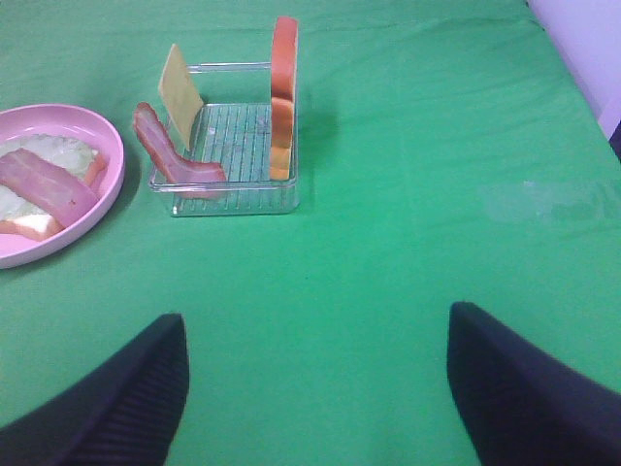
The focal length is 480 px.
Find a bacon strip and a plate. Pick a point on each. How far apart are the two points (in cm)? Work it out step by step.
Bacon strip: pixel (44, 183), depth ≈ 45.7 cm
Plate: pixel (81, 123), depth ≈ 53.0 cm
Offset across the image ≈ 7.0 cm
Depth offset = 53.0 − 45.7 = 7.3 cm
Straight-line distance = √(offset across the image² + depth offset²) = √(7.0² + 7.3²) = 10.1 cm
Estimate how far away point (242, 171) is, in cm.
50.5
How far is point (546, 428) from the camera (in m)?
0.077
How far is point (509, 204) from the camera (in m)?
0.467
